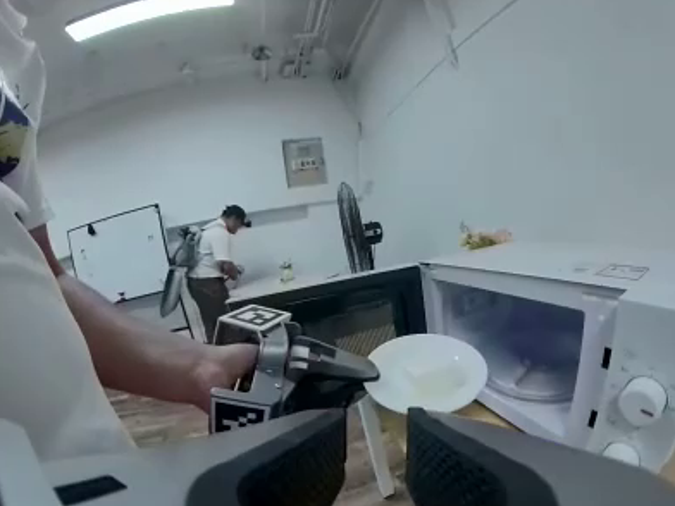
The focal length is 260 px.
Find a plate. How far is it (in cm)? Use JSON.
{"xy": [438, 374], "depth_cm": 29.4}
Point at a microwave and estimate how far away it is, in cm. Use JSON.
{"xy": [594, 343], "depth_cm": 21.6}
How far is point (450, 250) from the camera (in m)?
1.712
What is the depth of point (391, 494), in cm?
89.1
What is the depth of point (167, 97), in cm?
186.6
